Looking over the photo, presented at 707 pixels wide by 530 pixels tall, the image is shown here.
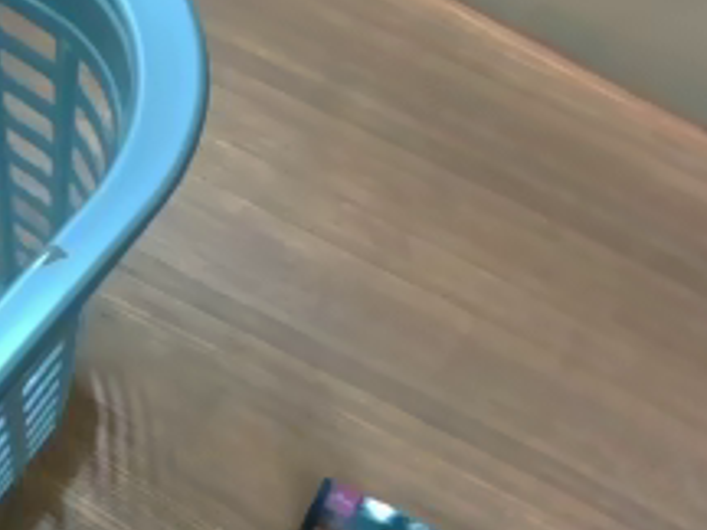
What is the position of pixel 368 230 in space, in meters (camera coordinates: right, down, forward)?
(0.005, -0.018, 0.599)

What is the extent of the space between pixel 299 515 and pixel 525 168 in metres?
0.239

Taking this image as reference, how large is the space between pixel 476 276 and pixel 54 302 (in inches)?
14.71

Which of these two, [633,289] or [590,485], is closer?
[590,485]

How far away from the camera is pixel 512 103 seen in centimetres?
65.2

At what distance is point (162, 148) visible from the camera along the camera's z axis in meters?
0.275

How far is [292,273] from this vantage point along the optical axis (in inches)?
22.82

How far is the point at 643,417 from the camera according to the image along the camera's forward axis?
58.2 cm

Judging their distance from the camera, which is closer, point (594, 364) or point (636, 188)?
point (594, 364)

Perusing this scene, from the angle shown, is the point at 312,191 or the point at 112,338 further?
the point at 312,191

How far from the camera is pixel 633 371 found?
0.592 m

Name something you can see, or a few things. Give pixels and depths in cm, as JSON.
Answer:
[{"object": "grey plastic basket", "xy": [158, 63], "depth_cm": 28.4}]

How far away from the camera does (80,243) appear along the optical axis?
258 millimetres

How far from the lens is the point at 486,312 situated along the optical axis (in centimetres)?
59.0

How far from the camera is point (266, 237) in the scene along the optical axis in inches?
23.06

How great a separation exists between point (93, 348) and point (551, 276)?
0.819 ft

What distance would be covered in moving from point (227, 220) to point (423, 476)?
171 mm

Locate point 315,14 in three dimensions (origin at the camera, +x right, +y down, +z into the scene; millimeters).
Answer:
(-26, -148, 655)
